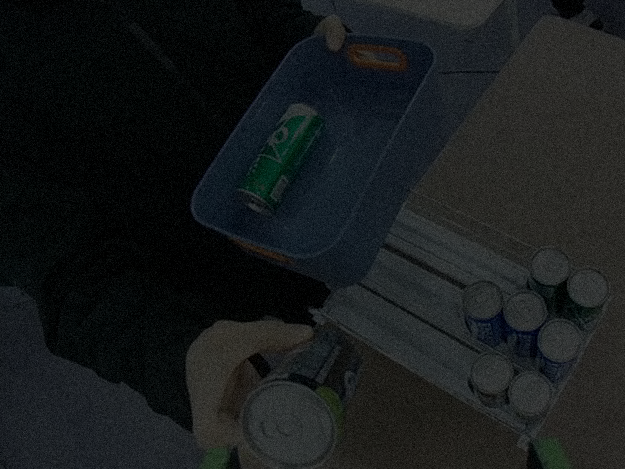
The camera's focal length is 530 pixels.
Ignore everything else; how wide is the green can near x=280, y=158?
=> 0.052 m
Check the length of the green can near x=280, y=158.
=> 0.135 m
